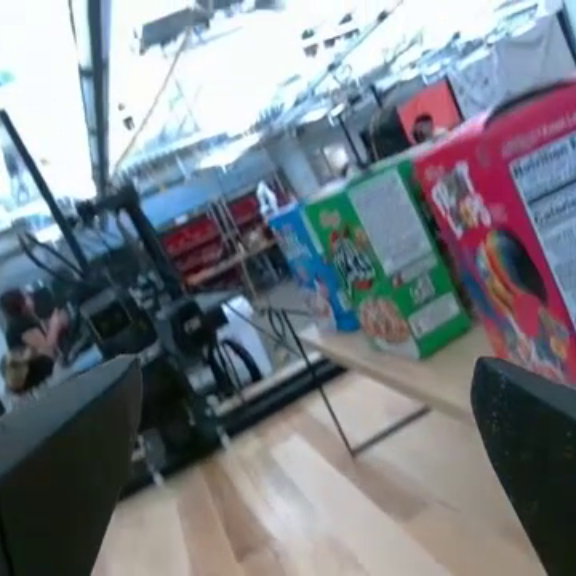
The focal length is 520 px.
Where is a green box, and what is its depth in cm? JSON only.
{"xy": [364, 215], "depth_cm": 31.3}
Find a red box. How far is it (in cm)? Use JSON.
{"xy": [528, 186], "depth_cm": 17.7}
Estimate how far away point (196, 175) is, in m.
4.02
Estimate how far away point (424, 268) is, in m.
0.33
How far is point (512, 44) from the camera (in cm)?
343.2
